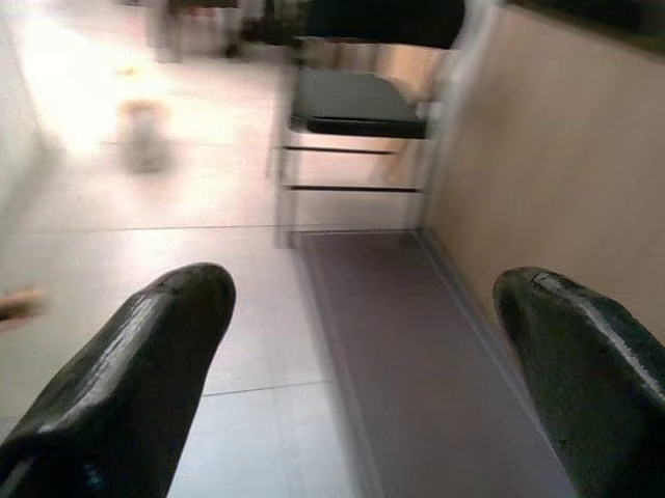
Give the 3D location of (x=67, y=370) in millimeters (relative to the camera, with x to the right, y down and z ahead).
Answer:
(-41, 20, 64)

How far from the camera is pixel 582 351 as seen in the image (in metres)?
0.074

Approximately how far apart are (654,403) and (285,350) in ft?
3.226

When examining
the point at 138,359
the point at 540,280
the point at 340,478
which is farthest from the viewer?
the point at 340,478

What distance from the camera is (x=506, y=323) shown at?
0.337ft

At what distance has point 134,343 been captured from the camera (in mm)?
65

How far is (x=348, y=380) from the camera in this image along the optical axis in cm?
95.9

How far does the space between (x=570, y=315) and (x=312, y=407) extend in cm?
90.0

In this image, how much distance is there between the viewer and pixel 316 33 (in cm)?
102.5

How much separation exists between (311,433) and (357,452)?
0.103m

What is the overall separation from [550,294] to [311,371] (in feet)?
3.067

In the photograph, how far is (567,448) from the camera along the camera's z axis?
78 millimetres

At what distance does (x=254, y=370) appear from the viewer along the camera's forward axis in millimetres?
953

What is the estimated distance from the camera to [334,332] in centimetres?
105.9

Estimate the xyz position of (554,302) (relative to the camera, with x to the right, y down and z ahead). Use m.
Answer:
(0.043, 0.011, 0.079)

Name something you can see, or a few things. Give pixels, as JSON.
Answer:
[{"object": "folding chair", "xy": [357, 105]}, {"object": "brown mat", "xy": [415, 341]}]

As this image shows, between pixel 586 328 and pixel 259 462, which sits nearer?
pixel 586 328

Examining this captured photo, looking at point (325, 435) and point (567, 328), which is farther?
point (325, 435)
